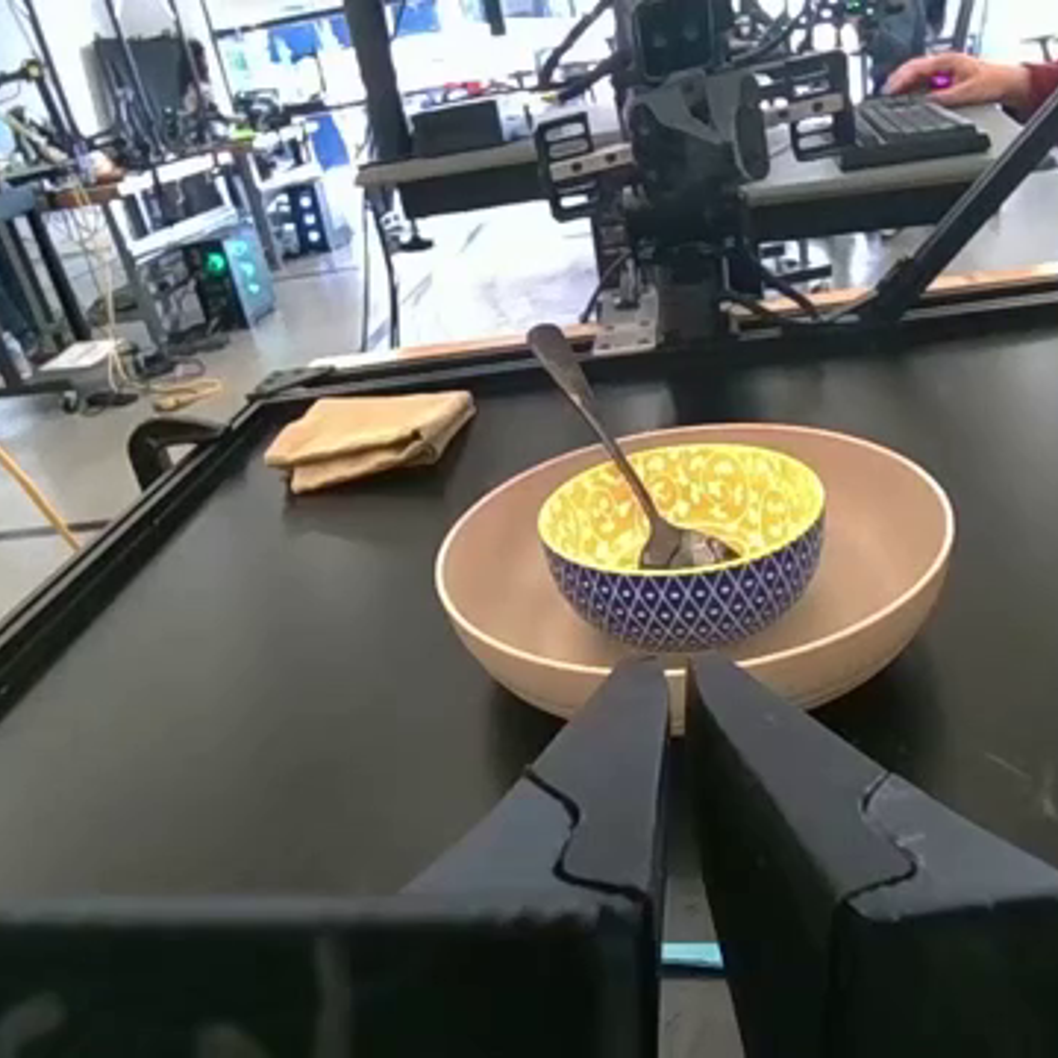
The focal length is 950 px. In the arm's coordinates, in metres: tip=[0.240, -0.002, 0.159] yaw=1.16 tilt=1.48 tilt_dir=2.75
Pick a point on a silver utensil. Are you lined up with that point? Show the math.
Silver utensil: pixel (680, 548)
Spot straight below the gripper: below the image
Gap right in the image ≈ 0.009 m
Gap up in the image ≈ 0.289 m
Image right, in the arm's axes = (cos(yaw), sin(yaw)) = (cos(1.16), sin(1.16)) = (0.399, 0.917)
Image up, in the arm's axes = (-sin(yaw), cos(yaw)) = (-0.917, 0.399)
Move = gap right · image right + gap up · image up = 0.009 · (0.399, 0.917) + 0.289 · (-0.917, 0.399) = (-0.261, 0.124) m
Target = tip + move = (0.240, -0.002) + (-0.261, 0.124) = (-0.021, 0.122) m
Distance to move = √((-0.261)² + 0.124²) = 0.289 m
Lined up (within 0.02 m)? 0.289 ≥ 0.02, so no
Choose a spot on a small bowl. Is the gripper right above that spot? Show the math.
Small bowl: pixel (733, 489)
Spot straight below the gripper: below the image
Gap right in the image ≈ 0.037 m
Gap up in the image ≈ 0.318 m
Image right, in the arm's axes = (cos(yaw), sin(yaw)) = (cos(1.16), sin(1.16)) = (0.399, 0.917)
Image up, in the arm's axes = (-sin(yaw), cos(yaw)) = (-0.917, 0.399)
Move = gap right · image right + gap up · image up = 0.037 · (0.399, 0.917) + 0.318 · (-0.917, 0.399) = (-0.277, 0.161) m
Target = tip + move = (0.240, -0.002) + (-0.277, 0.161) = (-0.037, 0.159) m
Distance to move = √((-0.277)² + 0.161²) = 0.320 m
Lined up (within 0.02 m)? 0.320 ≥ 0.02, so no
